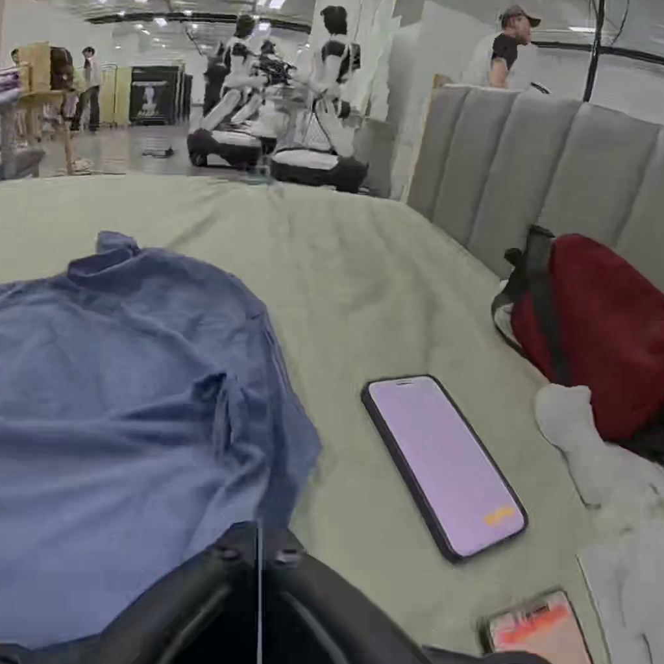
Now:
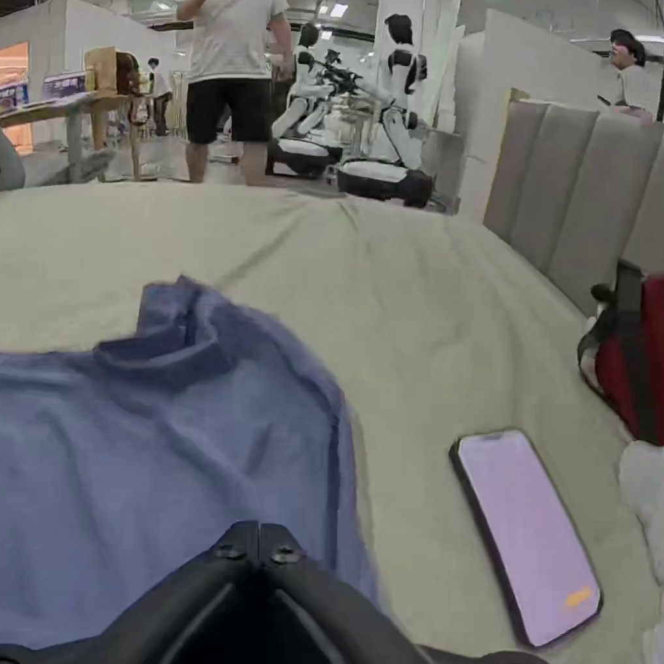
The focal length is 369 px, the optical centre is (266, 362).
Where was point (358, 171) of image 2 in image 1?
[290, 160]
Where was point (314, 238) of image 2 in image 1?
[239, 220]
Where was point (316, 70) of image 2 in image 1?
[250, 61]
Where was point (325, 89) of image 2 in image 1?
[259, 80]
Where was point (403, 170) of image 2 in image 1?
[335, 158]
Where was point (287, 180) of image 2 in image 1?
[219, 170]
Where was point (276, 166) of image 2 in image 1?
[210, 158]
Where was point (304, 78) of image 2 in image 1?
[238, 70]
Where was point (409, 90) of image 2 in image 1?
[341, 80]
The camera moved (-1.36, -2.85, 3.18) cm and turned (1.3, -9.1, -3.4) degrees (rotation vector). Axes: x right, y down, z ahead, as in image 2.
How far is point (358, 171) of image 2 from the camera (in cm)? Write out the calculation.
Match in image 1: (290, 160)
Lens distortion: too large to triangulate
Depth by eye ≈ 236.7 cm
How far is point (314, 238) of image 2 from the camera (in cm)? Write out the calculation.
Match in image 1: (239, 220)
Lens distortion: too large to triangulate
Depth by eye ≈ 56.2 cm
